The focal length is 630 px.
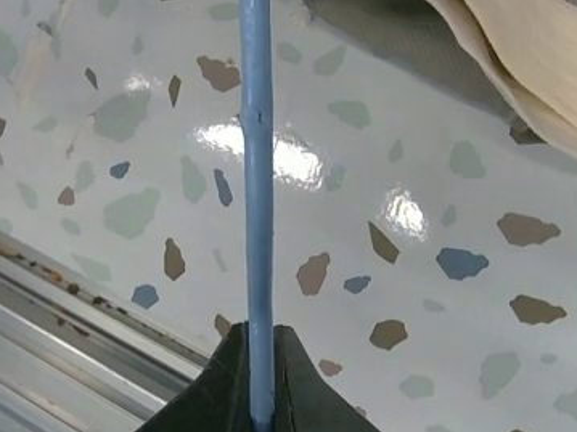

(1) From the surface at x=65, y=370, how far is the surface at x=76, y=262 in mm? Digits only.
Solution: 61
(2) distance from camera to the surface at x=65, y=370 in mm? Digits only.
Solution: 324
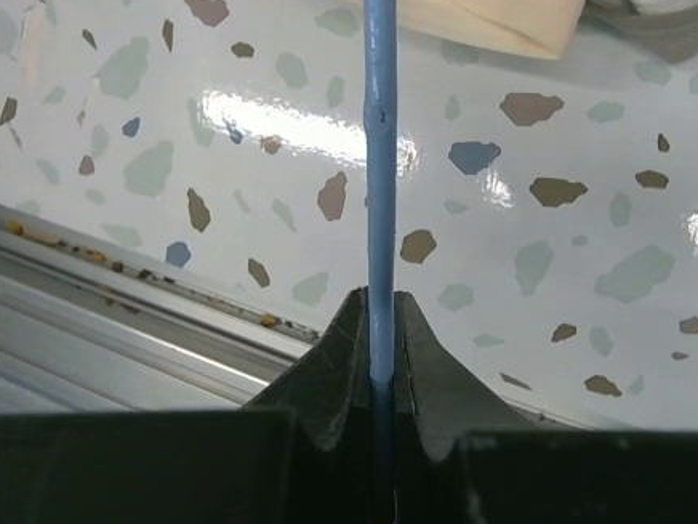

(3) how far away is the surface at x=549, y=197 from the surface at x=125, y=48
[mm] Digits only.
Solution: 189
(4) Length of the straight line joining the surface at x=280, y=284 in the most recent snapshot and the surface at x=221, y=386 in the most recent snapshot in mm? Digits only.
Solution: 65
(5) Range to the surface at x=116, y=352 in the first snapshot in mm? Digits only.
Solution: 310
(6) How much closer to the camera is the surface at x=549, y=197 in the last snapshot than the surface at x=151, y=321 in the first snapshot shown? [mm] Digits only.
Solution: 80
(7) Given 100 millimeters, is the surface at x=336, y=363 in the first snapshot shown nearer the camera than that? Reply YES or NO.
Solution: NO
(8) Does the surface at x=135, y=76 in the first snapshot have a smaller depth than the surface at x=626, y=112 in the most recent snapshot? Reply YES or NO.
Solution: NO
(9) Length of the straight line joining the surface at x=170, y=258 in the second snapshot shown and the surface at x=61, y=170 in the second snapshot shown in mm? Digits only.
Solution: 71
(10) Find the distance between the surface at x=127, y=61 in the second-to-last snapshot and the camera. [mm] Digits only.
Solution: 277
